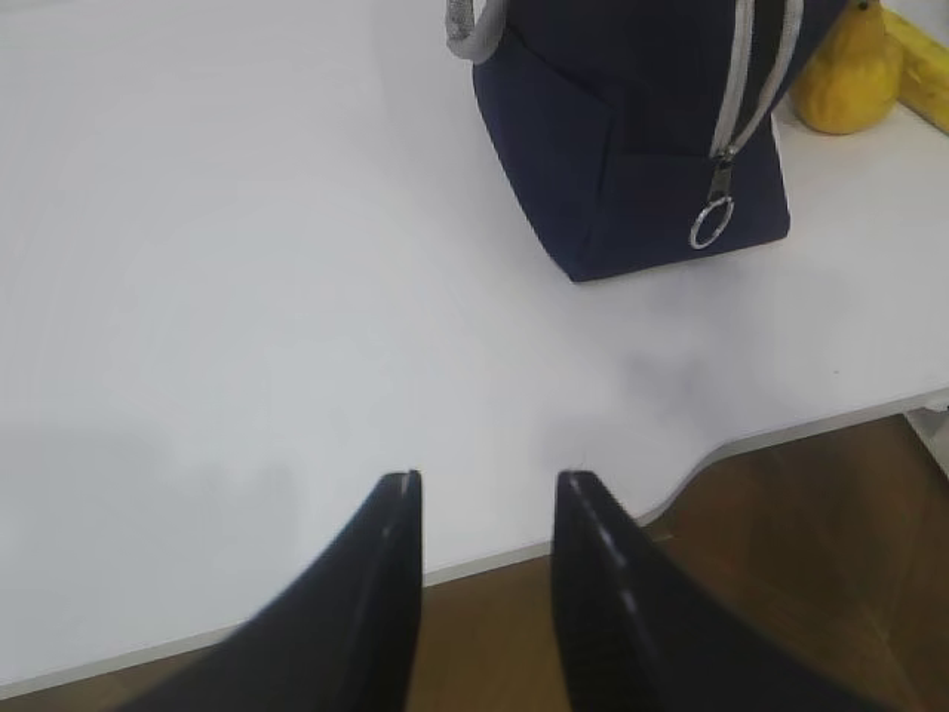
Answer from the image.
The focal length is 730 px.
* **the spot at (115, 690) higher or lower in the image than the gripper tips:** lower
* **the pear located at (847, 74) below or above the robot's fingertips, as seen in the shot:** above
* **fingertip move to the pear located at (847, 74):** 0.221 metres right, 0.058 metres up and 0.372 metres forward
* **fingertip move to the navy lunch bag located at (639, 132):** 0.072 metres right, 0.037 metres up and 0.246 metres forward
